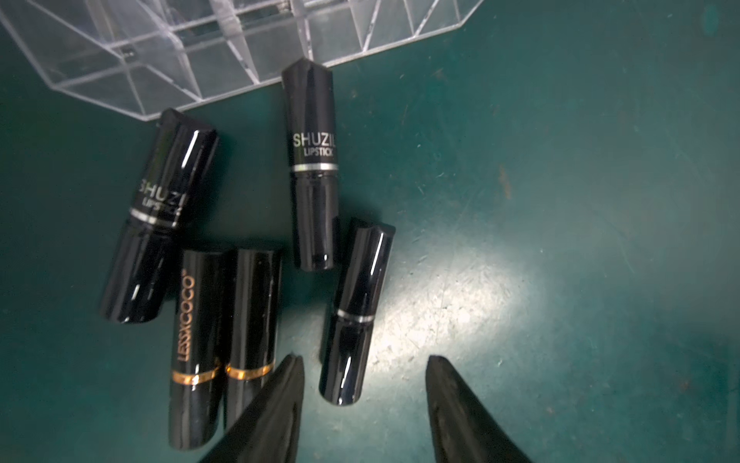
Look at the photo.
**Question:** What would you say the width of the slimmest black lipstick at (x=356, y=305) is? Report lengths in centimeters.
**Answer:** 1.8 centimeters

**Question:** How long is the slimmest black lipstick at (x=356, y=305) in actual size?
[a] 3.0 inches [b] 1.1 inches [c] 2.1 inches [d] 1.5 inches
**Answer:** [a] 3.0 inches

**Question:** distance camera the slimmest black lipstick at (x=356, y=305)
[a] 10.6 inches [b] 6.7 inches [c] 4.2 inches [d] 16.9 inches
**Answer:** [c] 4.2 inches

